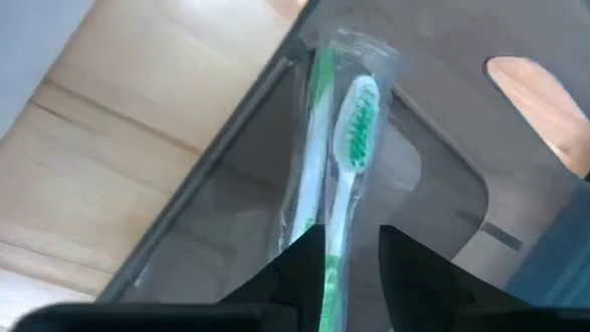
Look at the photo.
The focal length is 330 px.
The gripper needs to line up with the green-bristled toothbrush near (356, 126); what side-to-side move does that take, in centimeters?

right by 0.2 centimeters

In the tool frame, what's the up-or-down component of the offset to the green-bristled toothbrush near (356, 126) from the tool axis, in centimeters?

up by 3.3 centimeters

how far forward along the approach axis is the green-bristled toothbrush near (356, 126) relative to the finger tips
In centimeters, please.

2.4 centimeters

